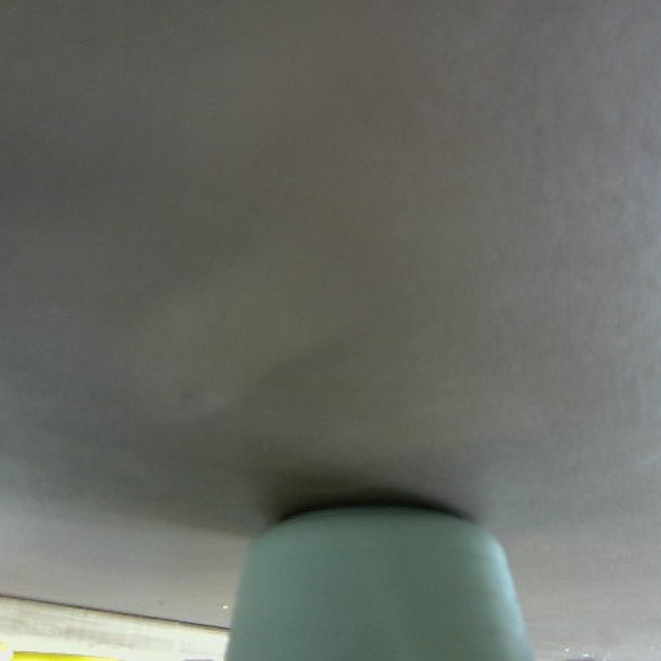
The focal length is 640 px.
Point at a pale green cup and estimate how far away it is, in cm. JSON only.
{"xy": [346, 584], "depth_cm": 11.5}
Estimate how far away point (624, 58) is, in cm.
4.1
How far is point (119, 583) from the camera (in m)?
0.23
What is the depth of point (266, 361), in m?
0.08
